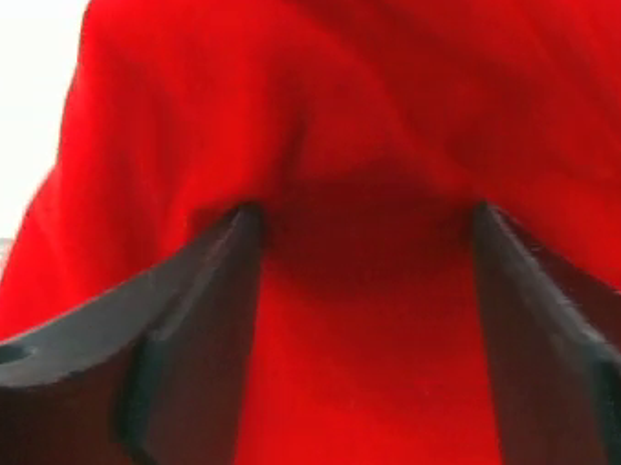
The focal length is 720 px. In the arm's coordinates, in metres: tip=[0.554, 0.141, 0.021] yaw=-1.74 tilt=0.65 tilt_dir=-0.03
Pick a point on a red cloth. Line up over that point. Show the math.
Red cloth: pixel (365, 37)
Where the gripper would land: (363, 218)
Gap right in the picture ≈ 0.001 m
Gap up in the picture ≈ 0.038 m
Picture right, in the arm's axes = (cos(yaw), sin(yaw)) = (cos(-1.74), sin(-1.74)) = (-0.168, -0.986)
Picture up, in the arm's axes = (-sin(yaw), cos(yaw)) = (0.986, -0.168)
Move = gap right × picture right + gap up × picture up = 0.001 × (-0.168, -0.986) + 0.038 × (0.986, -0.168) = (0.037, -0.007) m
New position = tip + move = (0.554, 0.141) + (0.037, -0.007) = (0.591, 0.134) m
Length of the move = √(0.037² + (-0.007)²) = 0.038 m
Already lined up (within 0.02 m)? 0.038 ≥ 0.02, so no
